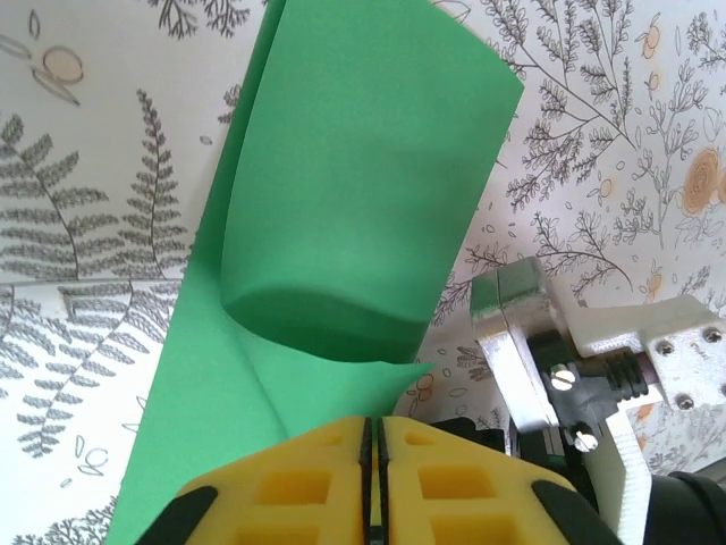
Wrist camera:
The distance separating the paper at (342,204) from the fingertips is 7.7 cm.
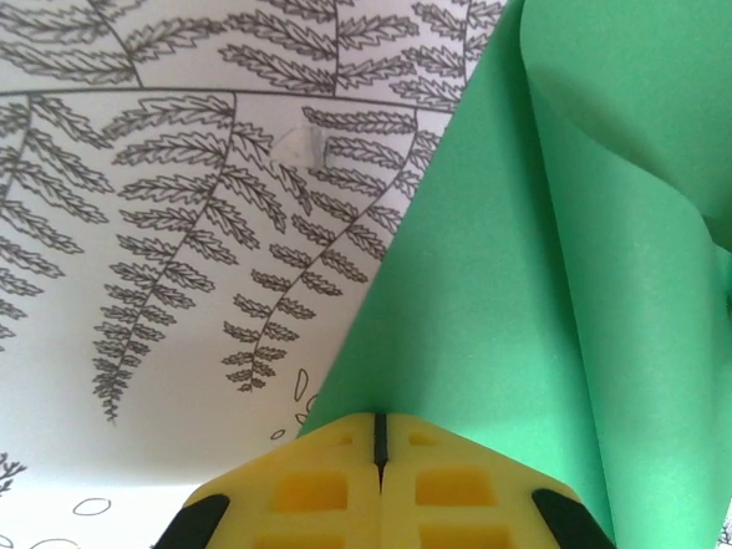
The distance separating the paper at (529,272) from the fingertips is 4.2 cm.
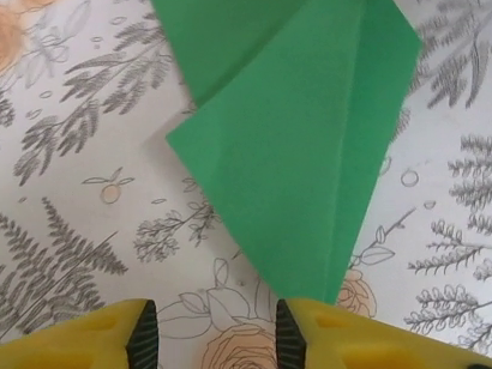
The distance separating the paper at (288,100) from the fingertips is 8.2 cm.
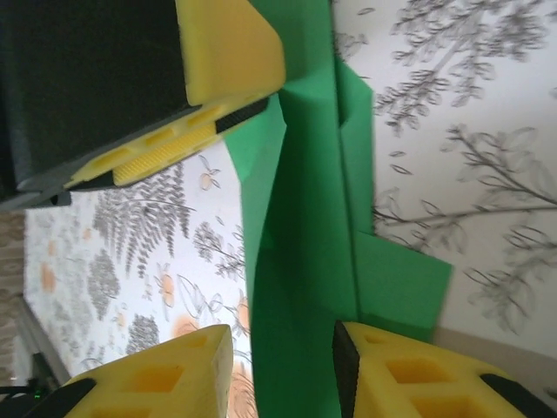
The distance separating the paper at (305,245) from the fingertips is 3.1 cm.
